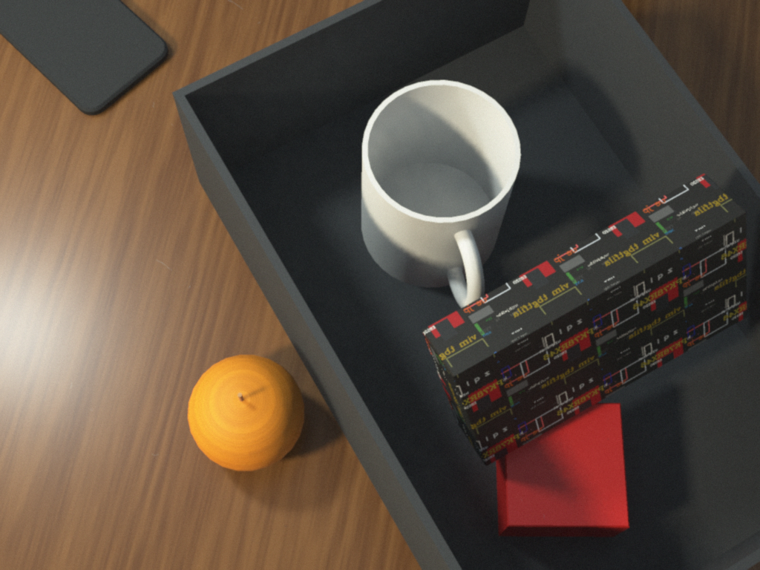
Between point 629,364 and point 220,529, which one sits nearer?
point 629,364

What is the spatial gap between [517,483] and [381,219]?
172mm

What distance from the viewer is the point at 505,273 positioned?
0.74 metres

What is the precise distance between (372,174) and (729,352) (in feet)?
0.87

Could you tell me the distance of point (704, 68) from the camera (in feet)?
2.61

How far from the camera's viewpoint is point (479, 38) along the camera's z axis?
0.78 m

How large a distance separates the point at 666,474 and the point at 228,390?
27.3 centimetres

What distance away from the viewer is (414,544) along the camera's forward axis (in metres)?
0.64

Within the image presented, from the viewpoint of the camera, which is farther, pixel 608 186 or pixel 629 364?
pixel 608 186

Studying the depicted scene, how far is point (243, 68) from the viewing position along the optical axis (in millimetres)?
652

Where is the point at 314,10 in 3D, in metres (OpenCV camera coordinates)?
(-0.047, -0.196, 0.805)

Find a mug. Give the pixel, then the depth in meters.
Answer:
(437, 175), 0.755 meters

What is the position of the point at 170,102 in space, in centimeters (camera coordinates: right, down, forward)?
(-14.4, -12.6, 77.7)

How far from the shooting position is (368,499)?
0.69 meters

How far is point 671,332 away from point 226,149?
30.1 centimetres

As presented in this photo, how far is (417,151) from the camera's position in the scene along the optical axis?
74.0cm

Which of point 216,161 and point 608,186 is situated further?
point 608,186

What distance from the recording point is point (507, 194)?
2.106 feet
